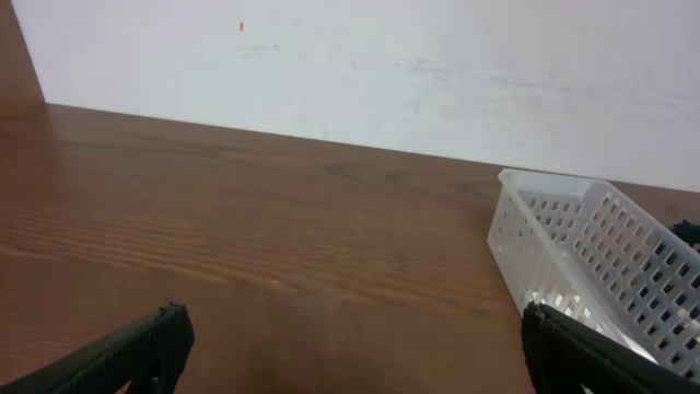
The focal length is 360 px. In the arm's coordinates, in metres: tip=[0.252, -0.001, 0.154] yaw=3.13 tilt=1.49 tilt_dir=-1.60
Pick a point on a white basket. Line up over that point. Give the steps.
White basket: pixel (592, 258)
Where the gripper would land: below the picture
Error right in the picture ≈ 0.289 m
Error up in the picture ≈ 0.237 m
Picture right, in the arm's axes = (cos(yaw), sin(yaw)) = (cos(3.13), sin(3.13)) = (-1.000, 0.012)
Picture up, in the arm's axes = (-sin(yaw), cos(yaw)) = (-0.012, -1.000)
Move = error right × picture right + error up × picture up = 0.289 × (-1.000, 0.012) + 0.237 × (-0.012, -1.000) = (-0.292, -0.234) m
Target = tip + move = (0.252, -0.001) + (-0.292, -0.234) = (-0.040, -0.235) m
Length of the move = √((-0.292)² + (-0.234)²) = 0.374 m
Lined up before moving (within 0.02 m)? 0.374 ≥ 0.02, so no
